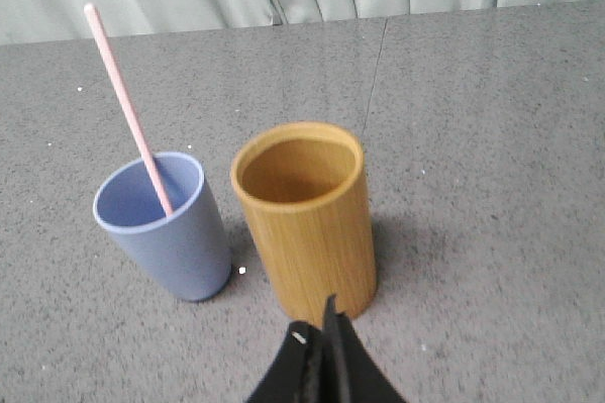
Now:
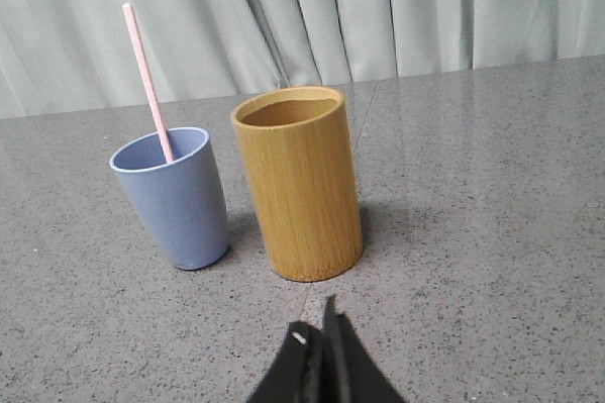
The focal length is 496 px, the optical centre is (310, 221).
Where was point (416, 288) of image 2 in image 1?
[435, 346]
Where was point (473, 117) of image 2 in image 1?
[497, 89]
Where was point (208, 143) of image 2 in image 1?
[205, 183]
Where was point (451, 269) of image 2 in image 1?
[473, 321]
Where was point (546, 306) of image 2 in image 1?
[573, 383]
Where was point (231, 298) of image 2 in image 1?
[239, 344]
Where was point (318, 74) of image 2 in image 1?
[318, 7]
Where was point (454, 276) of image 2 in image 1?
[475, 331]
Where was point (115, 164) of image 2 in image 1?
[100, 212]
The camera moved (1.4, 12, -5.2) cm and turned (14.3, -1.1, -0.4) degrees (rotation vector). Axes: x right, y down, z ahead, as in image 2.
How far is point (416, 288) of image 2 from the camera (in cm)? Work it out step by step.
Same point in image 1: (435, 346)
Lens distortion: small
Corrected for the turn = (435, 346) rotated by (-14.3, 1.1, 0.4) degrees = (457, 492)
Disparity in y = 492 − 288 = 204 px
Pixels from centre = 492 − 221 = 271 px
Depth = (focal length × move down − pixels from centre × move ahead) ÷ disparity = (496 × 12 − 271 × (-5.2)) ÷ 204 = (5952 − (-1409.2)) ÷ 204 = 7361.2 ÷ 204 = 36.1 cm
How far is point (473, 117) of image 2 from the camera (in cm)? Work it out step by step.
Same point in image 1: (497, 89)
Lens distortion: small
Corrected for the turn = (497, 89) rotated by (-14.3, 1.1, 0.4) degrees = (502, 217)
Disparity in y = 217 − 117 = 100 px
Pixels from centre = 217 − 221 = -4 px
Depth = (focal length × move down − pixels from centre × move ahead) ÷ disparity = (496 × 12 − (-4) × (-5.2)) ÷ 100 = (5952 − 20.8) ÷ 100 = 5931.2 ÷ 100 = 59.3 cm
